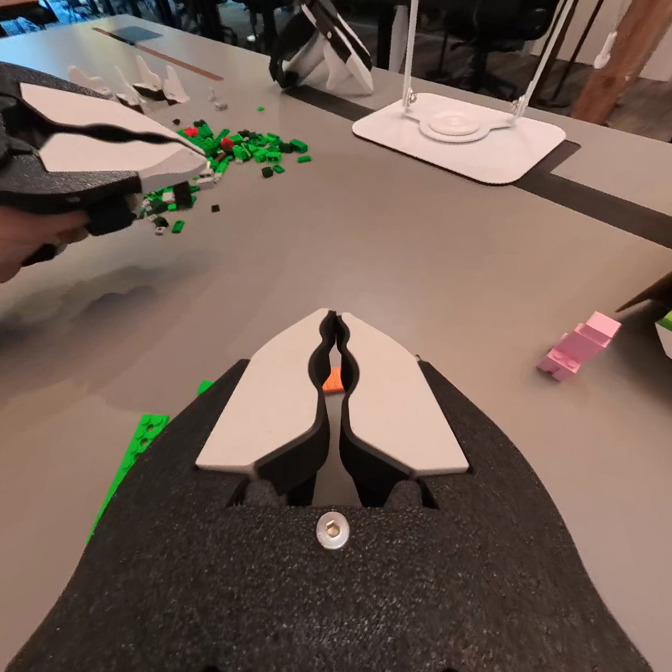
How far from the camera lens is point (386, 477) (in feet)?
0.22

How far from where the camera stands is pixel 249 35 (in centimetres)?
331.7

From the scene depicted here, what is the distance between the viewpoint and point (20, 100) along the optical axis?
0.15 metres

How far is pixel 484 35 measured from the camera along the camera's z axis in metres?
1.20

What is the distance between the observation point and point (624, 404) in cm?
16.4

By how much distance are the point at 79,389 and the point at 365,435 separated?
0.21 metres

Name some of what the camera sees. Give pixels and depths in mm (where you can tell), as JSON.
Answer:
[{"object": "green plate", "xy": [145, 436]}, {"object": "pink lego pig", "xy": [578, 347], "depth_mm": 160}]

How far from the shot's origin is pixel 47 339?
0.693ft

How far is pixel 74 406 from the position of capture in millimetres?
180

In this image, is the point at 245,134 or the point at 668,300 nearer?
the point at 668,300

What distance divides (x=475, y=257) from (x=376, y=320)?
0.352 ft

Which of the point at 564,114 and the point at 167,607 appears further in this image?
the point at 564,114

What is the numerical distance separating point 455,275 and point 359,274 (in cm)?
7.7

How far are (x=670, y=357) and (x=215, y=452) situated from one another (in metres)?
0.27

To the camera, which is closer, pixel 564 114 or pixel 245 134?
pixel 245 134

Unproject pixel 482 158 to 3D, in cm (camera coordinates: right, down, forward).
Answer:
(16.4, -19.9, 31.5)

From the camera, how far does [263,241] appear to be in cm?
26.1

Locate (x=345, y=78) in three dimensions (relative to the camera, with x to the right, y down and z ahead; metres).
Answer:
(0.014, -0.396, 0.433)
